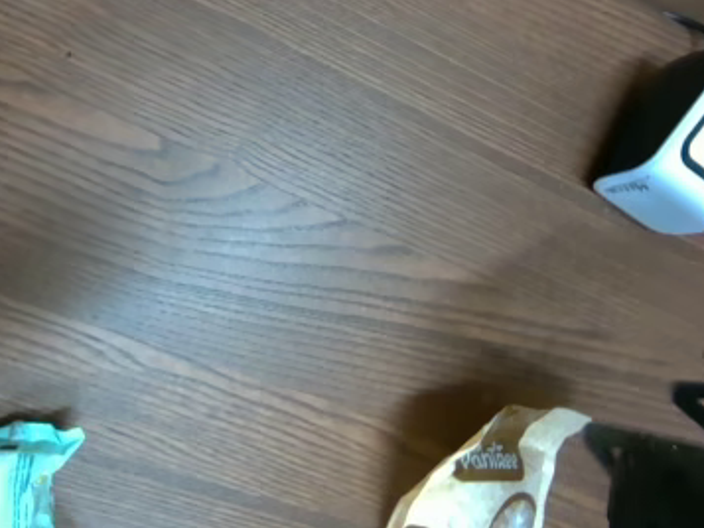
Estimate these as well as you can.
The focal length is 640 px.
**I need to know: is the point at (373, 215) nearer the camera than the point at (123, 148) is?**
no

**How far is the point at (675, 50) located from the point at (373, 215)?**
approximately 30.1 centimeters

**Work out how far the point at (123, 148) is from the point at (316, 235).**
approximately 13.7 centimeters

